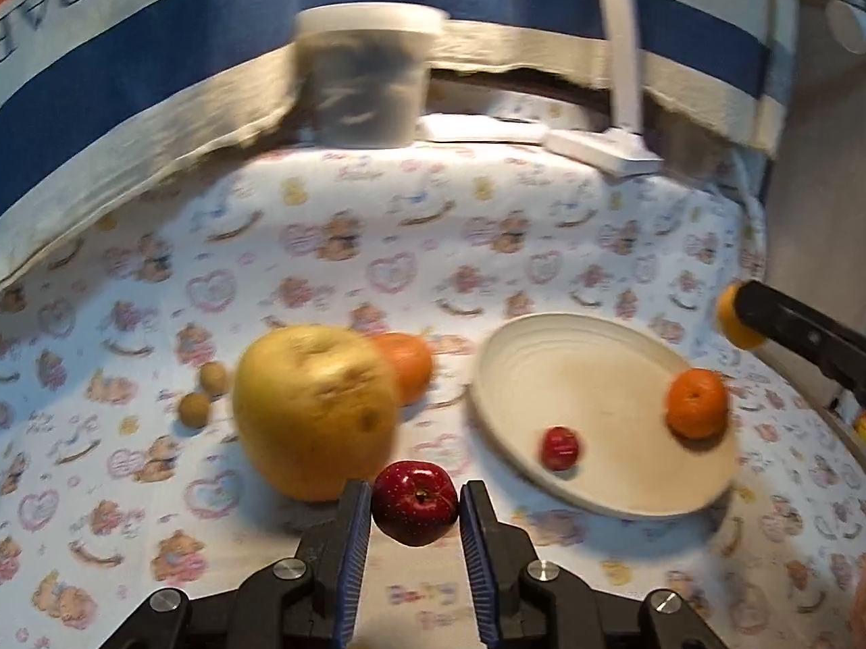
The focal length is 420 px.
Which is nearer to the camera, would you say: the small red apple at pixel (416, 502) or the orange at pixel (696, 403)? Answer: the small red apple
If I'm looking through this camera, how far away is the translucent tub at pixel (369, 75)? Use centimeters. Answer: about 22 cm
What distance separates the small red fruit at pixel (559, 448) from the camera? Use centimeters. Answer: about 22 cm
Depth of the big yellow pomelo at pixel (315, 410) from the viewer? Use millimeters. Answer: about 169 mm
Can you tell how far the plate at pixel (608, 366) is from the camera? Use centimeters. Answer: about 30 cm
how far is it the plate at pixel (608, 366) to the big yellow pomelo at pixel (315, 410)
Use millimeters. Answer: about 238 mm
